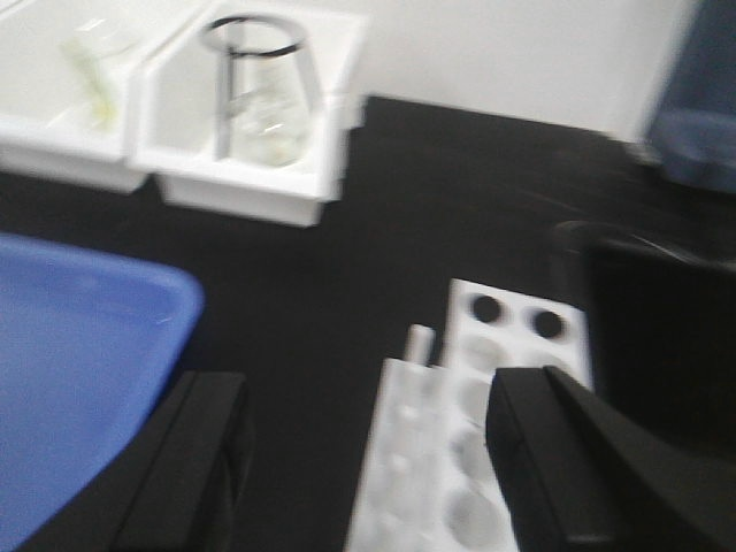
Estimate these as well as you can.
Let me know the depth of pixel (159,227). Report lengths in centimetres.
about 47.8 centimetres
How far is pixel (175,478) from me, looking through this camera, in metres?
about 0.081 metres
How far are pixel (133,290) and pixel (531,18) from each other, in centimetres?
about 47.7 centimetres
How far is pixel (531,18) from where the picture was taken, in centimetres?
about 60.2 centimetres
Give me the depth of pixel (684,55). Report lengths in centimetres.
about 57.3 centimetres
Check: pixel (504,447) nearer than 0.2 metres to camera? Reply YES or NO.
YES
